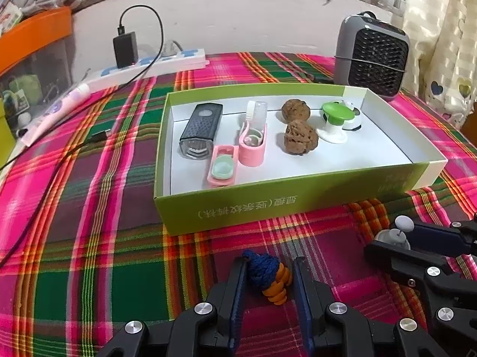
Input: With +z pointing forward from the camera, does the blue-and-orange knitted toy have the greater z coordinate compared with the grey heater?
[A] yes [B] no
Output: [B] no
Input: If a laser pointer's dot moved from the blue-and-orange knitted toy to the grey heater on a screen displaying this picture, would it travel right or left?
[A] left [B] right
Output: [B] right
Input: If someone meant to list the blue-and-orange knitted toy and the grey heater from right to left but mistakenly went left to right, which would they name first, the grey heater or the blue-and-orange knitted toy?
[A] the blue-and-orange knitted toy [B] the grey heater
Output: [A] the blue-and-orange knitted toy
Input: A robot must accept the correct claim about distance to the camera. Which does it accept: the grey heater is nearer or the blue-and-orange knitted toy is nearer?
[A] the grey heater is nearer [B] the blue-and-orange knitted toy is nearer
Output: [B] the blue-and-orange knitted toy is nearer
